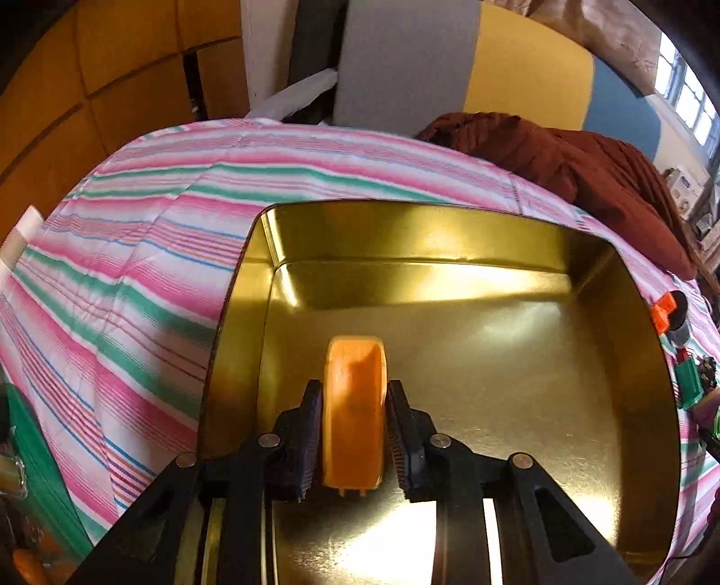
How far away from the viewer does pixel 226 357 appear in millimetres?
106

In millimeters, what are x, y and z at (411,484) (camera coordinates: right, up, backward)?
(15, -45, -61)

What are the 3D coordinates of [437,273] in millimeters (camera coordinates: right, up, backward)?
(58, 28, -184)

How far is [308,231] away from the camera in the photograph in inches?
6.28

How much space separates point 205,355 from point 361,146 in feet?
0.88

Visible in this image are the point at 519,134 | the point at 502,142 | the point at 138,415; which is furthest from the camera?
the point at 502,142

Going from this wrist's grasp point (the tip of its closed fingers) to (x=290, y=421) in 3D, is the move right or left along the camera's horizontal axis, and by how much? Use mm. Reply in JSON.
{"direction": "left", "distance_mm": 21}

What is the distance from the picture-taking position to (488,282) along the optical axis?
0.18m

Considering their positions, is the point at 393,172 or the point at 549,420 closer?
the point at 549,420

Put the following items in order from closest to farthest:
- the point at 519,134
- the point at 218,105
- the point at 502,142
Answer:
1. the point at 519,134
2. the point at 502,142
3. the point at 218,105

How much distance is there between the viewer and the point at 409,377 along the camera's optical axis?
0.15m

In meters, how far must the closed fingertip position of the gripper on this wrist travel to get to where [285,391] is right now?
0.04

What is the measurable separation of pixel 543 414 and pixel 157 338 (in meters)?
0.26

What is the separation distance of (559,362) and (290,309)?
188mm

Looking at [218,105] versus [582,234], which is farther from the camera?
[218,105]

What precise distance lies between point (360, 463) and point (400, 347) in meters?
0.08

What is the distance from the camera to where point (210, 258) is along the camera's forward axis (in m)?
0.19

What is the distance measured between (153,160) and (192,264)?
27.8 centimetres

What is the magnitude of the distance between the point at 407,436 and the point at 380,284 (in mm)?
116

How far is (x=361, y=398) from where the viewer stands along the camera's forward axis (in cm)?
10.2

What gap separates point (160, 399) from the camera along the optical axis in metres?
0.13

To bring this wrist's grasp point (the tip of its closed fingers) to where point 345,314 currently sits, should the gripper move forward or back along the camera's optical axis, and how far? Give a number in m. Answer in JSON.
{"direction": "forward", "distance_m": 0.036}

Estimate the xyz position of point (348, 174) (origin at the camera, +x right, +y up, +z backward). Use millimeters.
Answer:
(-5, 134, -243)

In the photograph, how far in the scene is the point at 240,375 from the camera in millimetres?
120

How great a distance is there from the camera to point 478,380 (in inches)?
5.83

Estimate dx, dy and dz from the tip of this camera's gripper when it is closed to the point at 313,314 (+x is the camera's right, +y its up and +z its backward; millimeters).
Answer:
(-24, 34, -35)

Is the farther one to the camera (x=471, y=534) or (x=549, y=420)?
(x=549, y=420)
